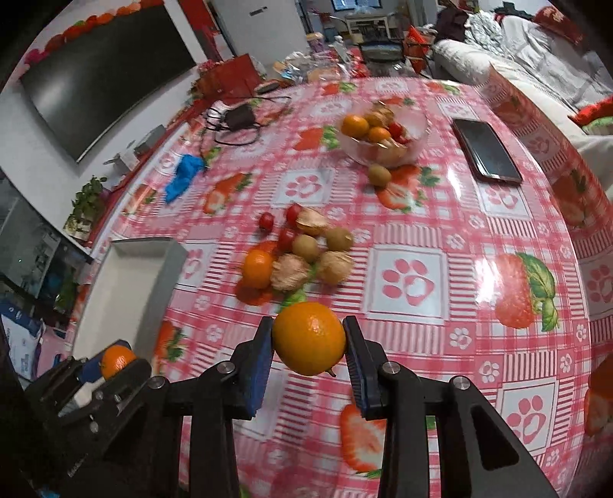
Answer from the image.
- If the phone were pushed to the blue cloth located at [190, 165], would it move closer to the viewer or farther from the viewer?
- farther
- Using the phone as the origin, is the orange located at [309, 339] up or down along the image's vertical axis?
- down
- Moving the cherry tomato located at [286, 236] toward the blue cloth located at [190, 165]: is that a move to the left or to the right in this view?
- left
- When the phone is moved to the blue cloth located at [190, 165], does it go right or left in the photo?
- left
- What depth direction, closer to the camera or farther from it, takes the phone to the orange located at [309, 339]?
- closer
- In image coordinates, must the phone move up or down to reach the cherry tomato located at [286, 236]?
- down
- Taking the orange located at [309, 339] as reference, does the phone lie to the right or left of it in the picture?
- right
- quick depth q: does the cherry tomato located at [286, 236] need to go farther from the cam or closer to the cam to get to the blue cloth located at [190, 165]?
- farther
